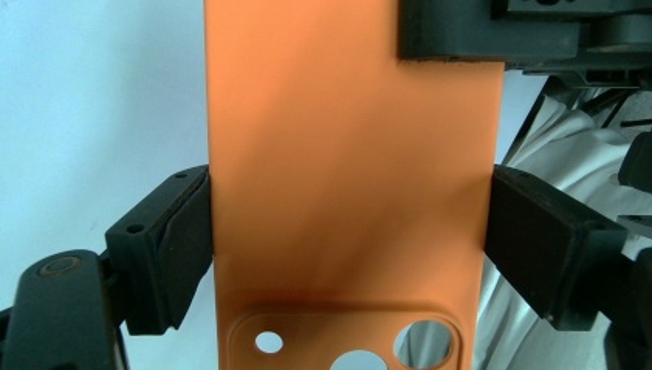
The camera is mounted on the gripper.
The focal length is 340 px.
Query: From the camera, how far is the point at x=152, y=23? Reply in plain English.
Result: 144 millimetres or so.
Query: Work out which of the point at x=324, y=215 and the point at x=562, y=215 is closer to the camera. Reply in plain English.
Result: The point at x=562, y=215, it seems.
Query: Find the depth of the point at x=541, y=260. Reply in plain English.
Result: Estimated at 66 millimetres.
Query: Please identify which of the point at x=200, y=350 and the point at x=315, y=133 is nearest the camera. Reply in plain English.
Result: Pretty sure it's the point at x=315, y=133.
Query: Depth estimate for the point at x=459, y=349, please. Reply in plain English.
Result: I'd say 91 millimetres.
